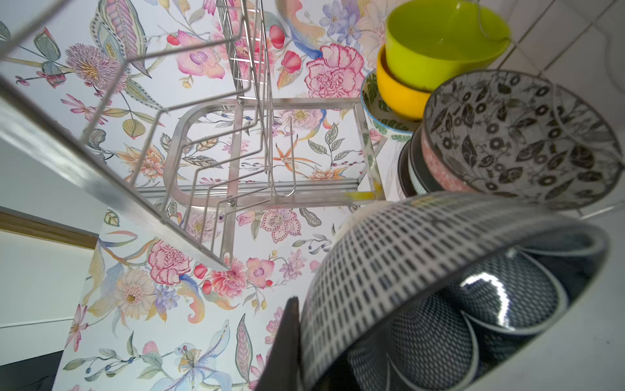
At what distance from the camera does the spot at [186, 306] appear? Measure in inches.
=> I'd say 27.7 in.
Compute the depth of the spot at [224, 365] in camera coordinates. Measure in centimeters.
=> Roughly 65.0 cm.
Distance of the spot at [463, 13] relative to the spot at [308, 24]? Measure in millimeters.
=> I'd say 231 mm.
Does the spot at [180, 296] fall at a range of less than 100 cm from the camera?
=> Yes
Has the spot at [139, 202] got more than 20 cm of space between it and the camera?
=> No
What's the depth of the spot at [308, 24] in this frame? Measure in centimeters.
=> Roughly 37.4 cm from the viewpoint.
